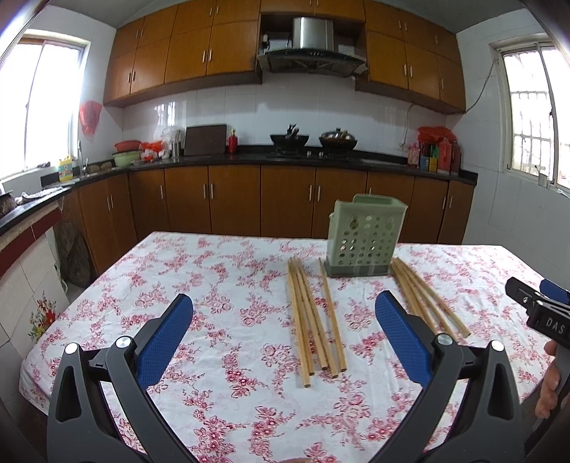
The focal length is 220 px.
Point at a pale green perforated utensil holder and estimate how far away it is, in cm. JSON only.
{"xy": [363, 237], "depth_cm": 36.0}
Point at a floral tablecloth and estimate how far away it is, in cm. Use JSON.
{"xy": [214, 285], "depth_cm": 35.0}
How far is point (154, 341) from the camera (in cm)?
6.9
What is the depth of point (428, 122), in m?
1.743
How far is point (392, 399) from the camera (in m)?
0.159
